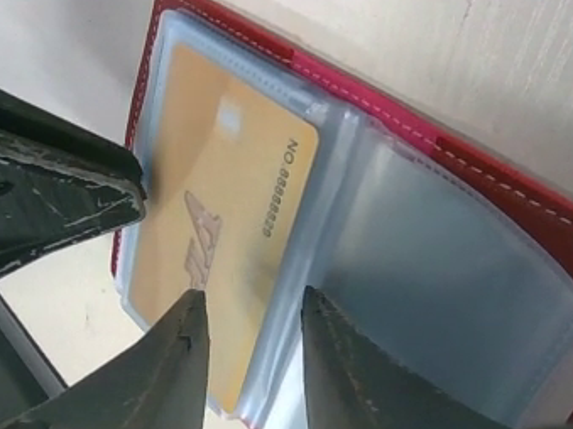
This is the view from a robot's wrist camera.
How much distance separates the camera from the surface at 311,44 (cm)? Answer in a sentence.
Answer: The distance from the camera to the surface at 311,44 is 15.2 cm.
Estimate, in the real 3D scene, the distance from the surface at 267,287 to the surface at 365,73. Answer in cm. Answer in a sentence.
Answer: The direct distance between the surface at 267,287 and the surface at 365,73 works out to 5.5 cm.
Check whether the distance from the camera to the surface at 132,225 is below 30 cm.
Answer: yes
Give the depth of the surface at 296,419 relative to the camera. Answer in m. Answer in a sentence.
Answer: The depth of the surface at 296,419 is 0.163 m.
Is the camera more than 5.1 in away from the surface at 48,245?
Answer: yes
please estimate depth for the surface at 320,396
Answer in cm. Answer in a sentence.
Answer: The distance from the camera to the surface at 320,396 is 10.9 cm.
